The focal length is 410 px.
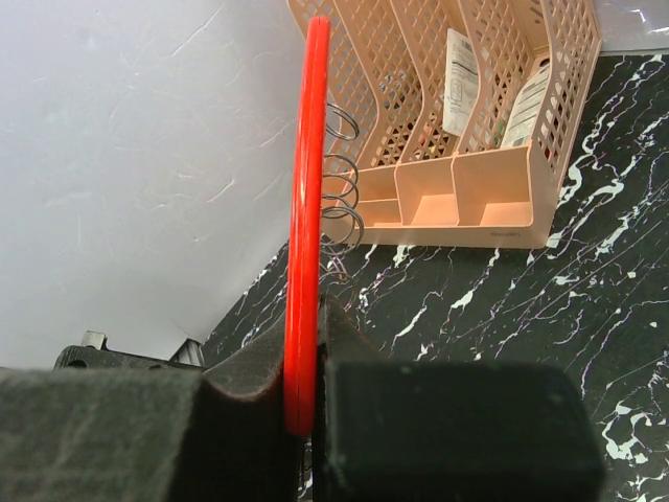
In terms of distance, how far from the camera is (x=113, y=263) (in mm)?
665

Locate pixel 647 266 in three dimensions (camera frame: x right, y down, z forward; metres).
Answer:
(0.271, 0.010, 0.352)

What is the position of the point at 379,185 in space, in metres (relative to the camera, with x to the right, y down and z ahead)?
(0.060, -0.093, 0.551)

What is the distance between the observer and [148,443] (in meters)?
0.03

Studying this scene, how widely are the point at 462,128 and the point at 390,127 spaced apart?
0.14 metres

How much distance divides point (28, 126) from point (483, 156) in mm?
584

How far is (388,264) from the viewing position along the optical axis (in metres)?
0.56

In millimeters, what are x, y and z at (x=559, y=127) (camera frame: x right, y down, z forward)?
(246, -140, 446)

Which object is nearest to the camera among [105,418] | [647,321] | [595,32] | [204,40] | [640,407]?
[105,418]

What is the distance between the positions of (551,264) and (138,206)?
1.929ft

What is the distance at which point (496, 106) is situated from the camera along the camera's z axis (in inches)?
20.28

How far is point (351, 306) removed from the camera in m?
0.56

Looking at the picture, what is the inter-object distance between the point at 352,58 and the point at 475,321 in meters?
0.46

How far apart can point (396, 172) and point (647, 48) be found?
327 millimetres

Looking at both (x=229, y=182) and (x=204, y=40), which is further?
(x=229, y=182)

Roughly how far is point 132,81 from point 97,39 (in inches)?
2.45

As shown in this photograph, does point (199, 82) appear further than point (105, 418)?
Yes

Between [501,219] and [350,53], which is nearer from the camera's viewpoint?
[501,219]

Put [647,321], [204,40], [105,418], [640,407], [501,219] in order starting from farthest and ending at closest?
[204,40]
[501,219]
[647,321]
[640,407]
[105,418]

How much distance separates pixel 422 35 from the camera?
0.54 m

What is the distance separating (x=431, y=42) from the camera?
1.802ft

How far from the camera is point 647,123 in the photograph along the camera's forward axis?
42.4 centimetres

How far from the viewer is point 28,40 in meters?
0.52
